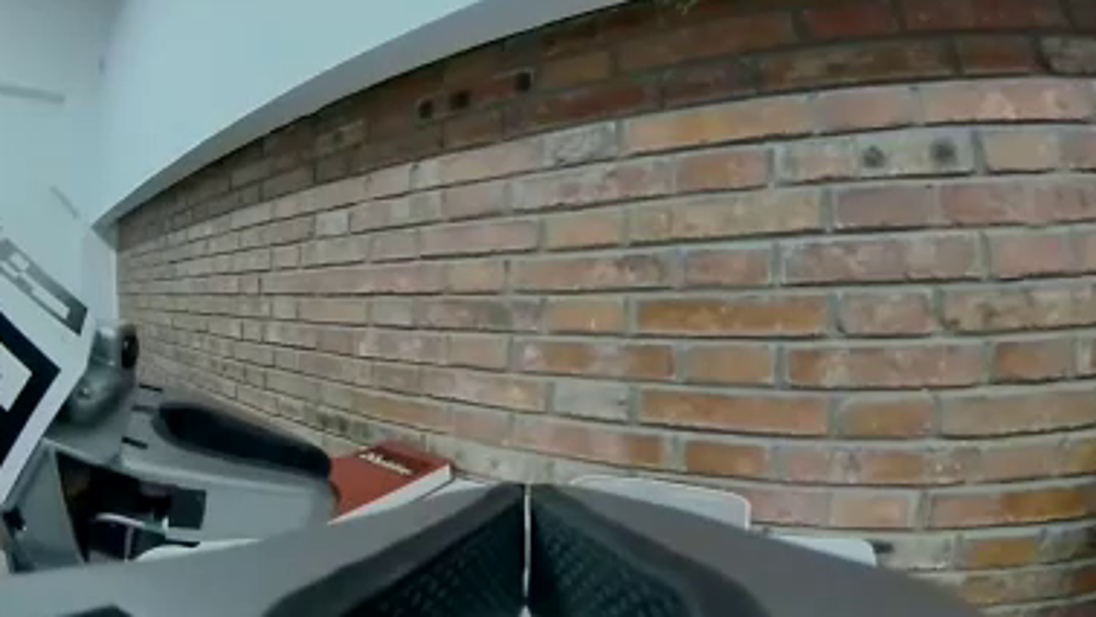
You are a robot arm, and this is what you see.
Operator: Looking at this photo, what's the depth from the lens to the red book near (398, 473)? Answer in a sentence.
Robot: Its depth is about 59.4 cm.
